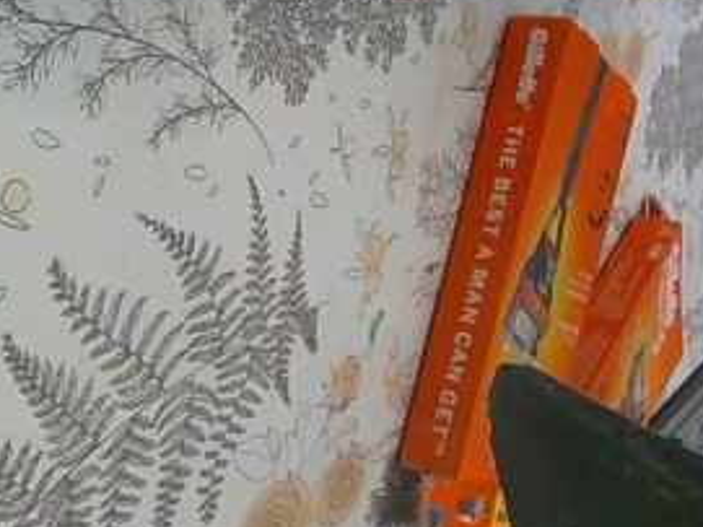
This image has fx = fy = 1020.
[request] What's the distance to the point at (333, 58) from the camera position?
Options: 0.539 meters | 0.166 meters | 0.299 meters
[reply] 0.299 meters
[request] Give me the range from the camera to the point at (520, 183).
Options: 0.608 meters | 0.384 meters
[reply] 0.384 meters
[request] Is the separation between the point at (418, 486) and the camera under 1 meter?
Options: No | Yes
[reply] Yes
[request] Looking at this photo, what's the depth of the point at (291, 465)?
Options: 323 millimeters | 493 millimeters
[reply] 323 millimeters
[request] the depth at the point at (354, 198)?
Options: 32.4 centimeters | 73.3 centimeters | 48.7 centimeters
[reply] 32.4 centimeters
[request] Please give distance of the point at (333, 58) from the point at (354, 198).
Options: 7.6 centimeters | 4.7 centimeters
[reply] 4.7 centimeters
